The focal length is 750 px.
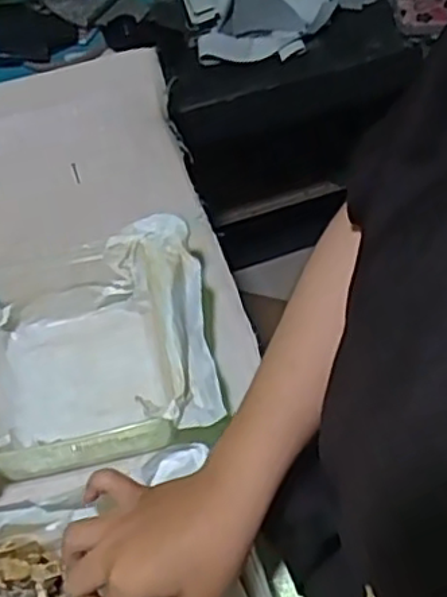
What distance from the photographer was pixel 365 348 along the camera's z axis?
305 mm

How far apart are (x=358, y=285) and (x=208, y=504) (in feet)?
0.581

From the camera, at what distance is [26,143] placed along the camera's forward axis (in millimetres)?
766

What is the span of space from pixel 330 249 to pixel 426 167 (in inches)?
6.30

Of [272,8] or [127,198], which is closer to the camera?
[127,198]

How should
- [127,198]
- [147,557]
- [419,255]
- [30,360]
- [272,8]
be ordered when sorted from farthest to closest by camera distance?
[272,8] > [127,198] > [30,360] > [147,557] > [419,255]

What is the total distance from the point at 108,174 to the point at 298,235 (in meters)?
0.806

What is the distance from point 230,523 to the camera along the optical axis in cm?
41.8

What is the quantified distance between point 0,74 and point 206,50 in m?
0.279

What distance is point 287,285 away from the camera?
1594mm

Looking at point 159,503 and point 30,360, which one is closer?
point 159,503

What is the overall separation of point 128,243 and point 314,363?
0.753 feet

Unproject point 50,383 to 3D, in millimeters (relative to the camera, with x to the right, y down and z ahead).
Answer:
(-139, 69, 614)

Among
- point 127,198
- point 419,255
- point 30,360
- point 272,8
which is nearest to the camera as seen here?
point 419,255

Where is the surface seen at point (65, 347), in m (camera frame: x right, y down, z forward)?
(-0.131, 0.041, 0.635)

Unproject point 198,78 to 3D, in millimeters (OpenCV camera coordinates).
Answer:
(-31, -283, 978)

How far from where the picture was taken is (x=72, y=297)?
2.073ft

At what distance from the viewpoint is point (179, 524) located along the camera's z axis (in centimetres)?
41.8

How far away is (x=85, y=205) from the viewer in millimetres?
732

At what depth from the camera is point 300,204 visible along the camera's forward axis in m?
1.414

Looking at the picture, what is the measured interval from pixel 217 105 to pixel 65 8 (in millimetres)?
280

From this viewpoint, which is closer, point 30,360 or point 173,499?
point 173,499

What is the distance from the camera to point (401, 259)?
0.279 metres
